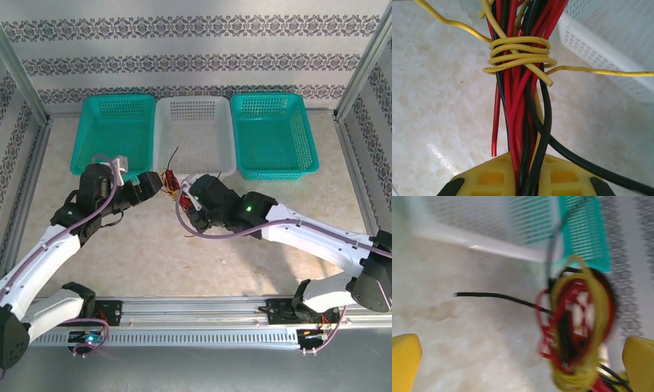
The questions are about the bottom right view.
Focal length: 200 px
Operator: How far does the white basket located at (488, 197) sit to either side of the jaws? Round it.
Robot: left 7 centimeters
Operator: Robot, how far up or down in your own frame do you need to shift to line up with the white basket located at (488, 197)? Round it.
Robot: up 3 centimeters
Operator: Quick check: fingertips to the white basket located at (488, 197), along the approach axis, how far? Round it.
Robot: 35 centimeters
